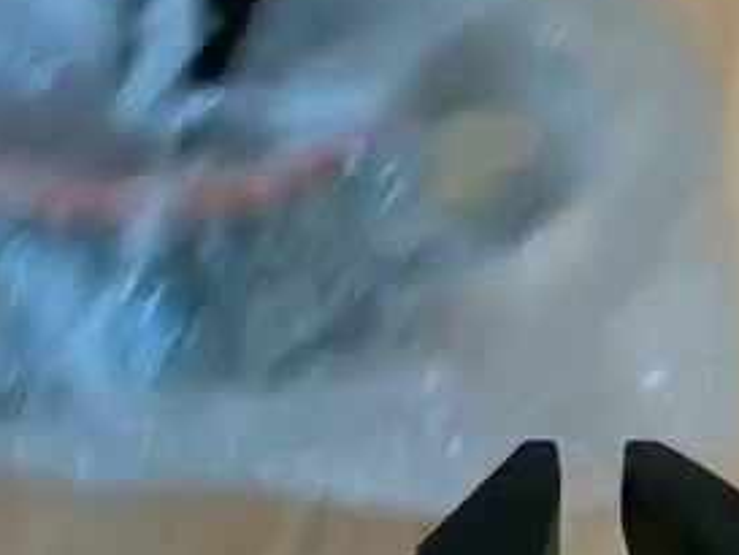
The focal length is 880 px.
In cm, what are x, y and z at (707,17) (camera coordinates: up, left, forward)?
(9.3, -12.1, 30.2)

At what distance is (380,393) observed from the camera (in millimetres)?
221

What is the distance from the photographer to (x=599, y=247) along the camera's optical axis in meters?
0.25

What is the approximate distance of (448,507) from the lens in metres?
0.21

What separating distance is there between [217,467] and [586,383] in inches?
3.90

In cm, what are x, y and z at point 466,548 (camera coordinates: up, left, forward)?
(-2.3, -0.8, 7.3)

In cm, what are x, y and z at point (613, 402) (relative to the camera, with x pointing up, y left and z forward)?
(-3.5, -6.8, 23.5)

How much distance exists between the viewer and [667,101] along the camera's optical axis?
0.928ft

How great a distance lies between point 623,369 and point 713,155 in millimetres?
86

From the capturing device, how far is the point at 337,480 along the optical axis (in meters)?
0.21

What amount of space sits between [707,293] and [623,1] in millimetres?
110

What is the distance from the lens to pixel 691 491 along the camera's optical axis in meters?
0.08

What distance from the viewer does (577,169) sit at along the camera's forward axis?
0.26 metres

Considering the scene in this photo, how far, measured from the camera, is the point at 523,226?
250mm

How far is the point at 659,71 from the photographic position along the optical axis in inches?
11.33
